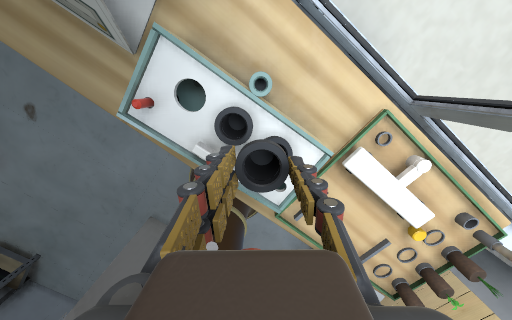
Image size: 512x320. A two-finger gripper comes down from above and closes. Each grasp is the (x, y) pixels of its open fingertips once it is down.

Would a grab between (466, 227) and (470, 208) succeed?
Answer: Yes

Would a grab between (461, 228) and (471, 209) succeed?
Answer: Yes

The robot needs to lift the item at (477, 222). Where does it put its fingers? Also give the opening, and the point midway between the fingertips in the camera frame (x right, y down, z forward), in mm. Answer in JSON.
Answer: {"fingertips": [[453, 227], [474, 209]], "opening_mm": 52, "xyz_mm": [436, 124, 394]}

